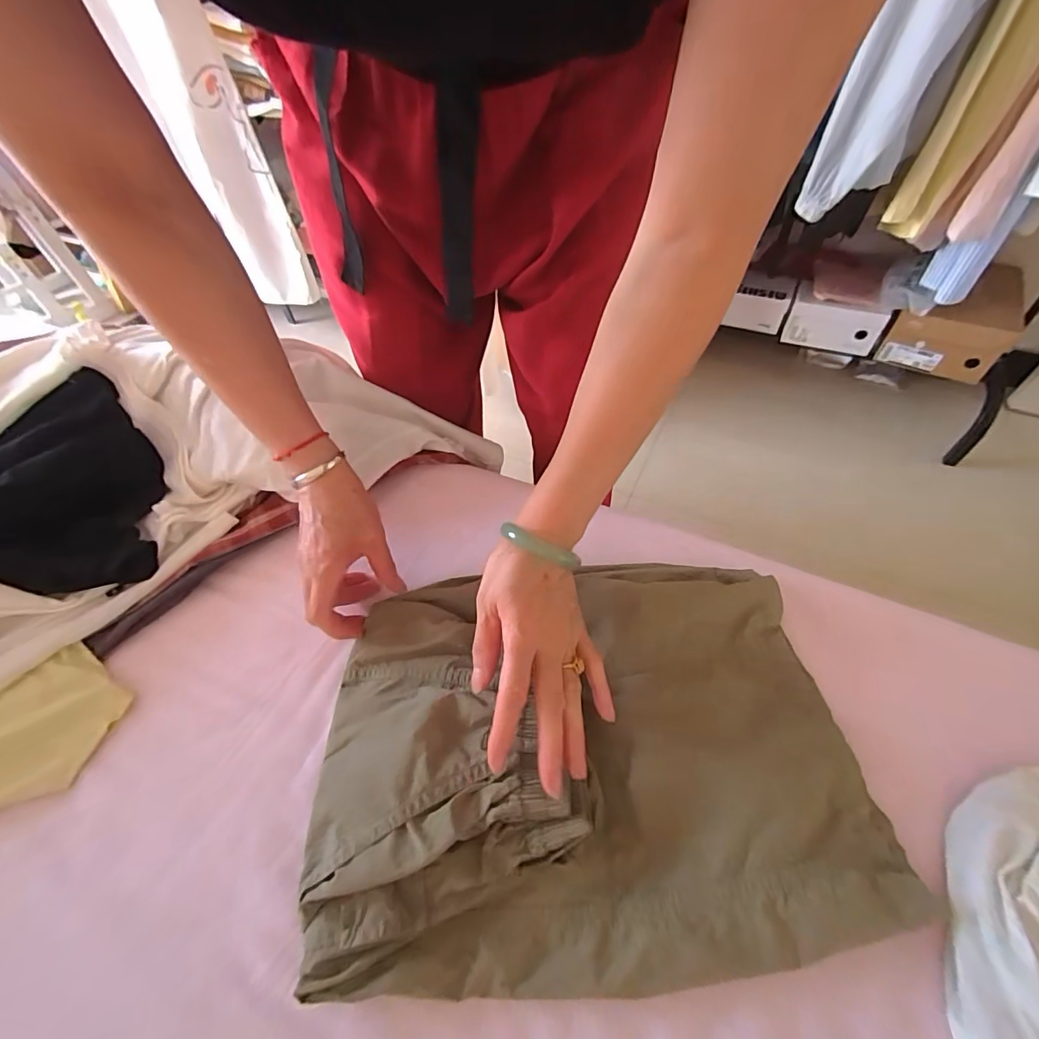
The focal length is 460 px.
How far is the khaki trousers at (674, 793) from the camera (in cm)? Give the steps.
Opposite edges: (298, 902), (940, 902)
Physical size ~ 46.9 cm
Size in pixels = 940 - 298 = 642 px
Distance from the camera = focal length * physical size / size in pixels = 460 * 46.9 / 642 = 33.6 cm
